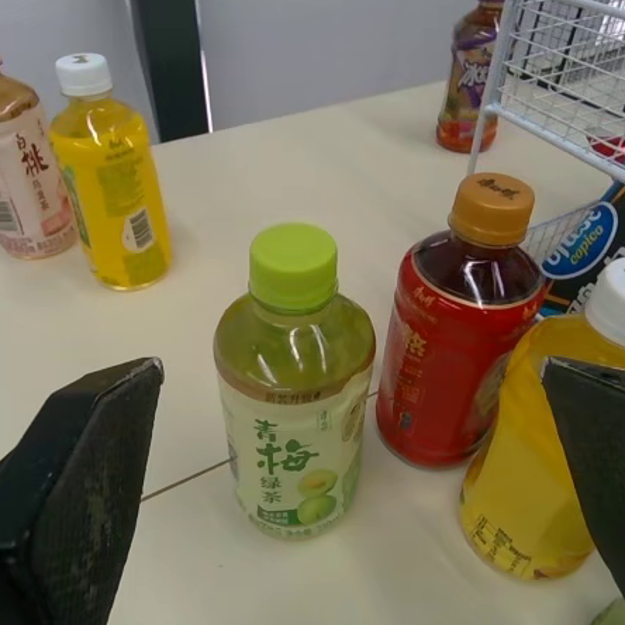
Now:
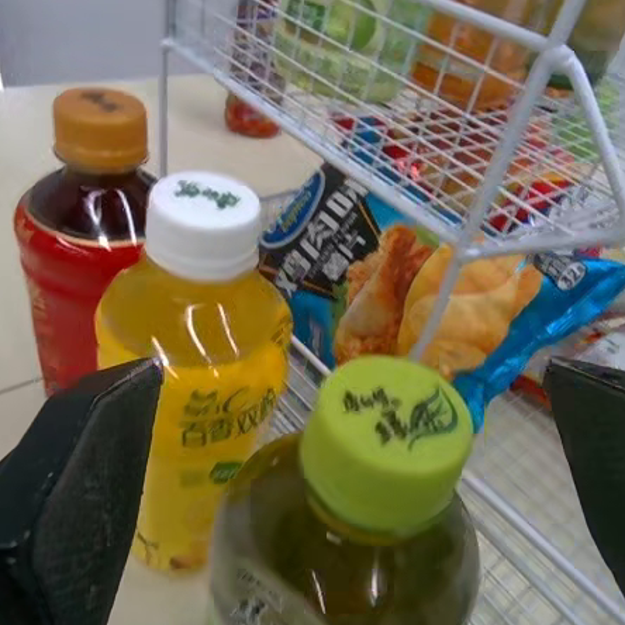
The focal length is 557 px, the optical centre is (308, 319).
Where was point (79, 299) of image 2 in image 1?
[460, 350]
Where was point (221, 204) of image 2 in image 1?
out of view
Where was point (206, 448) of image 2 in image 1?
hidden
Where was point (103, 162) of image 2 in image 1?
[491, 239]
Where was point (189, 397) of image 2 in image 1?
out of view
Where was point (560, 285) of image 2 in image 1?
out of view
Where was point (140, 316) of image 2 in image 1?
hidden
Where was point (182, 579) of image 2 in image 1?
[541, 588]
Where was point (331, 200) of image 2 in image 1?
out of view
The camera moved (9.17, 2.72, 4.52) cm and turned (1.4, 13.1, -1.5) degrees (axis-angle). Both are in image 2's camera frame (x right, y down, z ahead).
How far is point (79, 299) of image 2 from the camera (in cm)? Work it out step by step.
Match in image 1: (460, 350)
Lens distortion: small
Without the rotation = (460, 350) rotated by (-1.4, -13.1, 1.5) degrees = (328, 365)
Shift in x = 328 - 79 = 249 px
Pixels from centre = 328 - 308 = 20 px
Depth = (focal length * move right - pixels from centre * move ahead) / shift = (557 * 9.17 - 20 * 4.52) / 249 = (5107.69 - 90.4) / 249 = 5017.29 / 249 = 20.1 cm
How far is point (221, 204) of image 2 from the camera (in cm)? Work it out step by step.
Match in image 1: out of view, so can't triangulate
Depth by eye: about 14.4 cm
